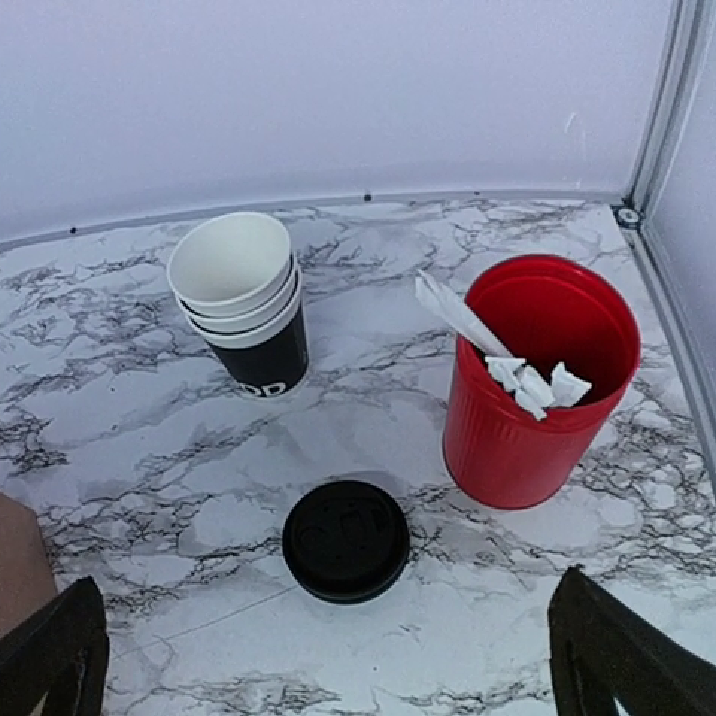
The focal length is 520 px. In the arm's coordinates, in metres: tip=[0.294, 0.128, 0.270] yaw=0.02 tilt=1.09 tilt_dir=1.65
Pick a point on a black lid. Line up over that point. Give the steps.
Black lid: at (346, 530)
Going straight down, the gripper lands at: (377, 661)
Error right in the picture: about -0.015 m
Error up in the picture: about 0.089 m
Picture right, in the arm's axes = (cos(yaw), sin(yaw)) = (cos(0.02), sin(0.02)) = (1.000, 0.020)
Picture up, in the arm's axes = (-sin(yaw), cos(yaw)) = (-0.020, 1.000)
Move = error right * picture right + error up * picture up = -0.015 * (1.000, 0.020) + 0.089 * (-0.020, 1.000) = (-0.017, 0.089) m
Goal = tip + move = (0.294, 0.128) + (-0.017, 0.089) = (0.277, 0.217) m
Length of the move = sqrt((-0.017)^2 + 0.089^2) = 0.091 m
Lined up before moving (within 0.02 m)? 0.091 >= 0.02, so no
